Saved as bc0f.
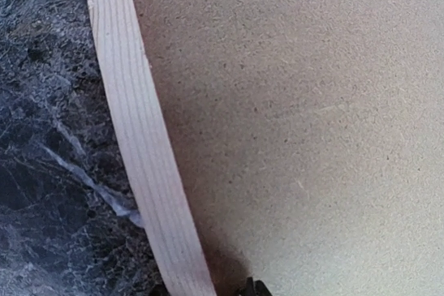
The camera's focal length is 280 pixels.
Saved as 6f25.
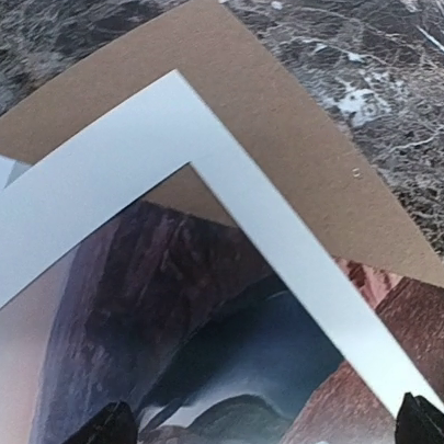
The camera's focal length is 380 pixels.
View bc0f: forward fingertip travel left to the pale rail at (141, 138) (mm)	14
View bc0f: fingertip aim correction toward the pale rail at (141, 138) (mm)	left by 21 / up by 56
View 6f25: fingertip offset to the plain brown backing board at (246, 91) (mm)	left by 10 / up by 73 / forward by 148
